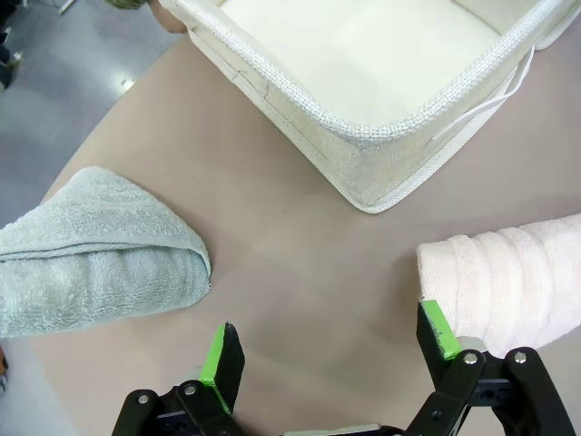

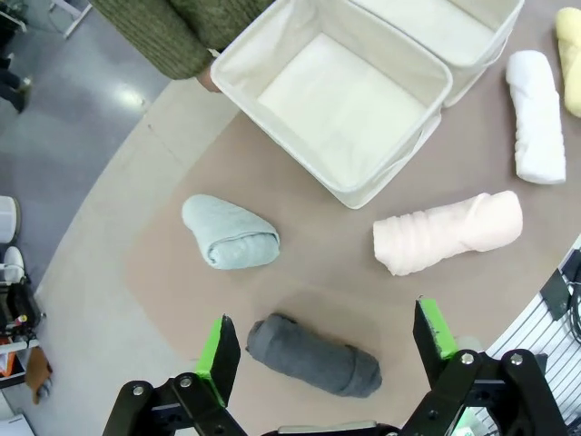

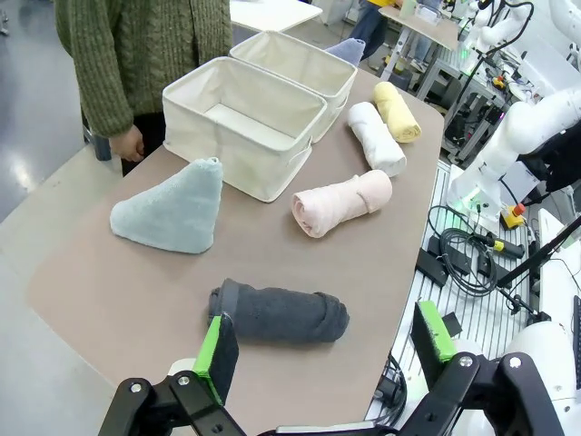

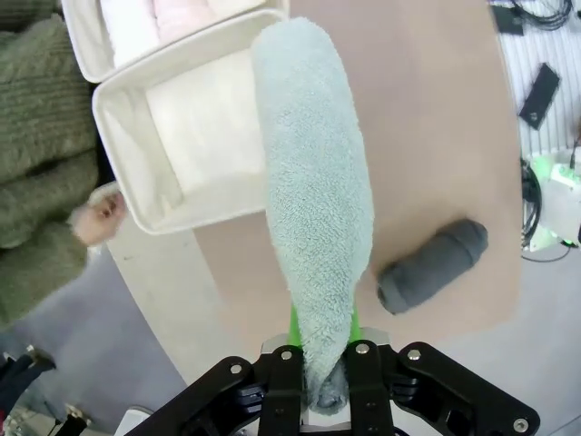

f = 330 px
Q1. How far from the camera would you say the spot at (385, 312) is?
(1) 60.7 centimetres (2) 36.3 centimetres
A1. (1)

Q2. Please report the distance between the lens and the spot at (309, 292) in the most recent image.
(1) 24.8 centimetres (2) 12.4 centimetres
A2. (2)

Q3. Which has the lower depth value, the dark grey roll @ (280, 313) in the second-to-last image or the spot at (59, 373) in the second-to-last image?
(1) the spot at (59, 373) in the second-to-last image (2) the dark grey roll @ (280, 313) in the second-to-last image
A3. (2)

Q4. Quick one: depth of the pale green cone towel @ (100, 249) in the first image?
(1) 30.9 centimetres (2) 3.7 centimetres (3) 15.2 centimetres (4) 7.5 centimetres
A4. (3)

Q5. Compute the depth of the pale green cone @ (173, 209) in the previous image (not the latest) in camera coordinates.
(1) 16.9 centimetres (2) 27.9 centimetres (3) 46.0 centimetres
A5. (3)

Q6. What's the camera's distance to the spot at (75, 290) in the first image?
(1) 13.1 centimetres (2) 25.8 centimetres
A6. (1)

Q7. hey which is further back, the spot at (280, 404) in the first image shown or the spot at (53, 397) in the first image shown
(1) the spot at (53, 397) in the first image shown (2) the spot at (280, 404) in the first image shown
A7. (1)

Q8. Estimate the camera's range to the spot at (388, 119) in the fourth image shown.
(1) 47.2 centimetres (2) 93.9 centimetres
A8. (1)

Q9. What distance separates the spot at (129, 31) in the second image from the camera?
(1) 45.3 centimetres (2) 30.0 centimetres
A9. (1)

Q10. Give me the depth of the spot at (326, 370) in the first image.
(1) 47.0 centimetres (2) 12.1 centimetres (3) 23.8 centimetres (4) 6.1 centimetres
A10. (3)

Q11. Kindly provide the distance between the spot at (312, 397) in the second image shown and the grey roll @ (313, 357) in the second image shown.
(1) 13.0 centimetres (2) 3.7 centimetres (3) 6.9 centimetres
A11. (1)

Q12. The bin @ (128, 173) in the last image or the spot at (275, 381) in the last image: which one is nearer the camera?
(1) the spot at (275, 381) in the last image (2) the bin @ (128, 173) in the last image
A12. (1)

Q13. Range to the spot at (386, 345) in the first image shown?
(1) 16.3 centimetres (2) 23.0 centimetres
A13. (2)

